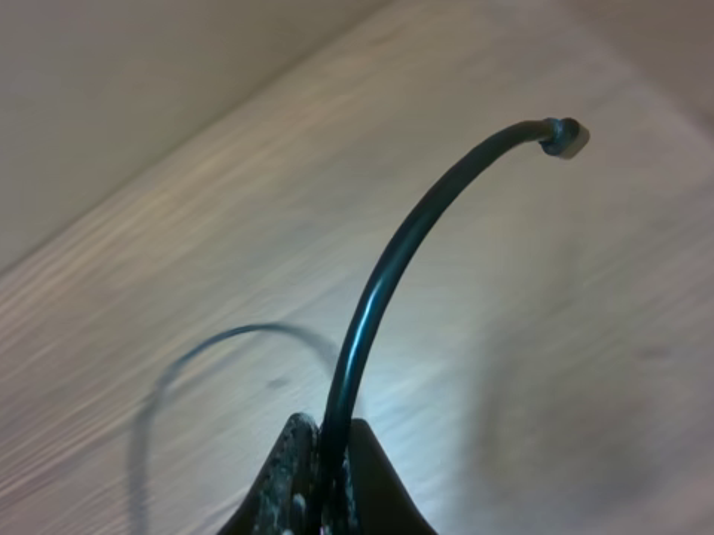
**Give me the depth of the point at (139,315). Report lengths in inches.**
13.9 in.

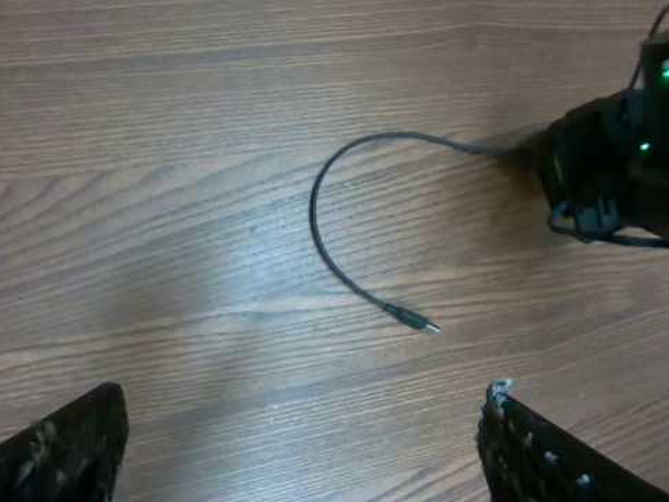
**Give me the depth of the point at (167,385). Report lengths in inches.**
13.3 in.

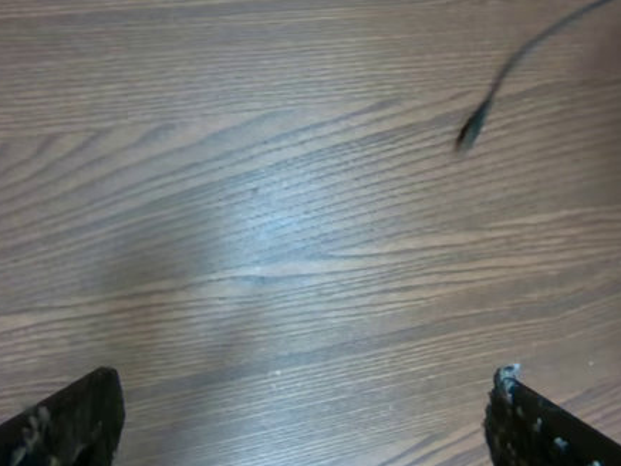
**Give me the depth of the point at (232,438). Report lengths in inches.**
13.7 in.

